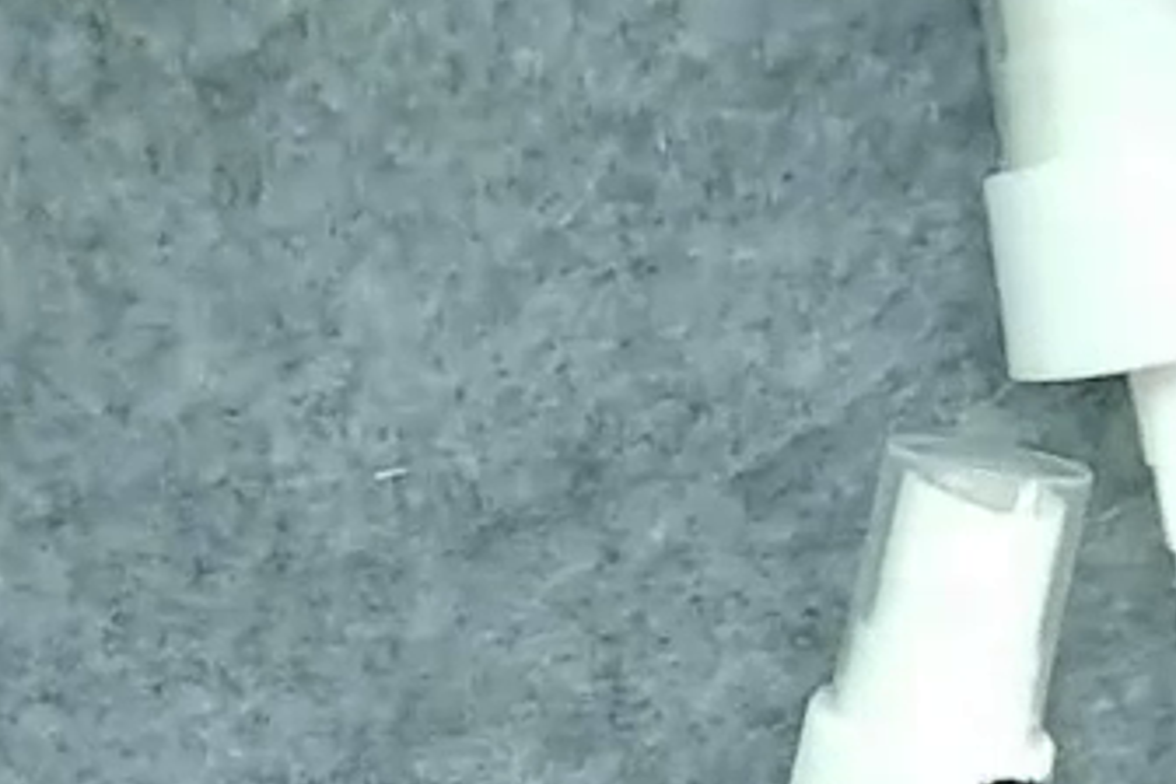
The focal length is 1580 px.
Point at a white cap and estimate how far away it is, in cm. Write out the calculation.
Position in the image: (925, 719)
Opposite edges: (837, 663), (1038, 713)
Span in the image = √((1038 − 837)² + (713 − 663)²) = 207 px
True span ≈ 1.8 cm
Depth = focal length × true span / span in the image = 1580 × 1.8 / 207 = 13.7 cm
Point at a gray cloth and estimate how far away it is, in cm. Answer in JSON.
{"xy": [141, 344], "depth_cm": 15.1}
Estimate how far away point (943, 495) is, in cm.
13.4
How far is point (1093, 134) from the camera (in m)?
0.12
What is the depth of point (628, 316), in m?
0.14
